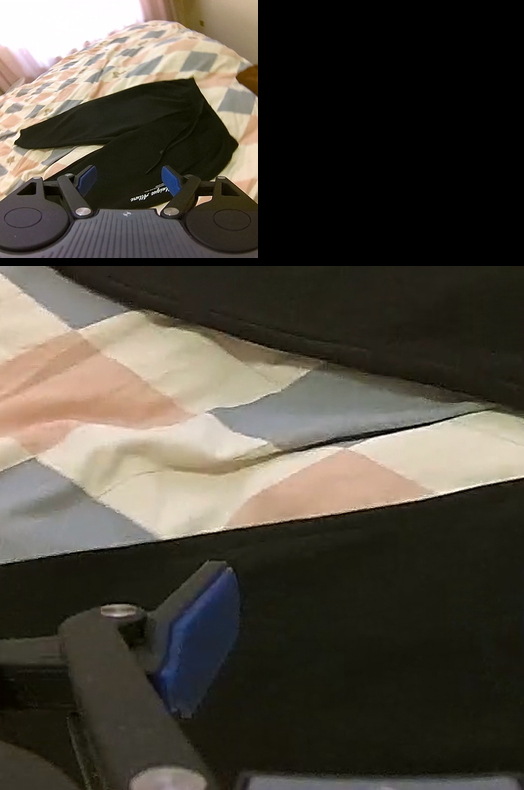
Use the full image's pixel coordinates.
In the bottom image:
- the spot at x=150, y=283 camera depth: 59.0cm
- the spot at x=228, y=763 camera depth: 41.3cm
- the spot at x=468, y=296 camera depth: 54.5cm
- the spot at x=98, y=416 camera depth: 55.5cm
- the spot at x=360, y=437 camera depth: 52.0cm
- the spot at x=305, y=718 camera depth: 41.7cm
